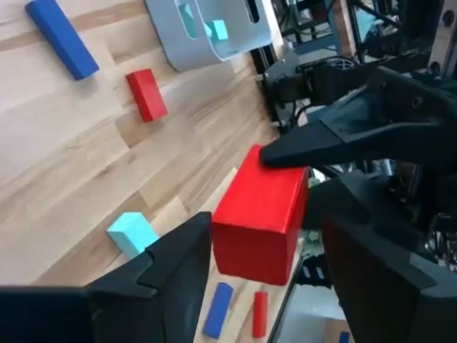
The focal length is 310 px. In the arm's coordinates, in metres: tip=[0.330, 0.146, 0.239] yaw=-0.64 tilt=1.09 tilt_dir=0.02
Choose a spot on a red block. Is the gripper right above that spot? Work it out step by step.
Red block: at (258, 214)
Where the gripper would land: (257, 228)
Gap right in the picture ≈ 0.004 m
Gap up in the picture ≈ 0.006 m
Picture right, in the arm's axes = (cos(yaw), sin(yaw)) = (cos(-0.64), sin(-0.64)) = (0.802, -0.597)
Picture up, in the arm's axes = (-sin(yaw), cos(yaw)) = (0.597, 0.802)
Move = gap right × picture right + gap up × picture up = 0.004 × (0.802, -0.597) + 0.006 × (0.597, 0.802) = (0.007, 0.002) m
Target = tip + move = (0.330, 0.146) + (0.007, 0.002) = (0.337, 0.148) m
Distance to move = √(0.007² + 0.002²) = 0.007 m
Lined up (within 0.02 m)? 0.007 < 0.02, so yes
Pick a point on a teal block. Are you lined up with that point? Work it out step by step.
Teal block: at (131, 232)
Where the gripper would land: (257, 228)
Gap right in the picture ≈ 0.112 m, ignoring height (the point only appears left of the landing spot because of the viewpoint)
Gap up in the picture ≈ 0.006 m
Picture right, in the arm's axes = (cos(yaw), sin(yaw)) = (cos(-0.64), sin(-0.64)) = (0.802, -0.597)
Picture up, in the arm's axes = (-sin(yaw), cos(yaw)) = (0.597, 0.802)
Move = gap right × picture right + gap up × picture up = 0.112 × (0.802, -0.597) + 0.006 × (0.597, 0.802) = (0.093, -0.062) m
Target = tip + move = (0.330, 0.146) + (0.093, -0.062) = (0.423, 0.084) m
Distance to move = √(0.093² + (-0.062)²) = 0.112 m
Lined up (within 0.02 m)? 0.112 ≥ 0.02, so no
